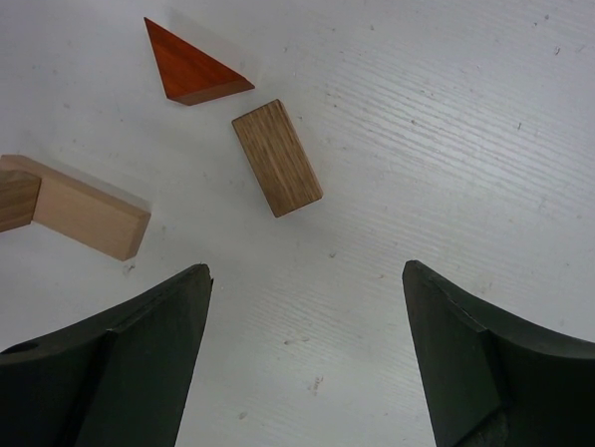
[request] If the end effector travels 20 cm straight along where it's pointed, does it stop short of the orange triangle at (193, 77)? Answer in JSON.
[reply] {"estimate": false}
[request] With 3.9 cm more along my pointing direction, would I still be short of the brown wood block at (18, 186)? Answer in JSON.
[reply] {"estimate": true}
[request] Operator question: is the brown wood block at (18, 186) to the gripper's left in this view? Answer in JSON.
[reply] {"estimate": true}
